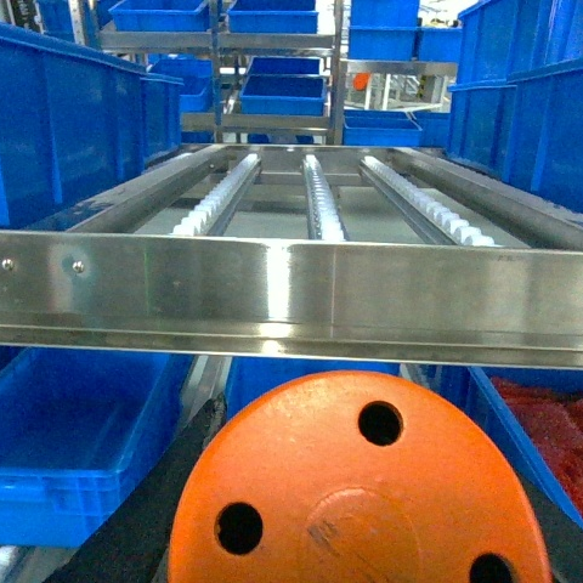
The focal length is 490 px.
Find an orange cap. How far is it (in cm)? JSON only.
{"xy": [358, 480], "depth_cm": 6.2}
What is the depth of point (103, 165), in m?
0.655
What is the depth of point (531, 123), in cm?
68.2
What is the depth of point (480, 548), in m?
0.060
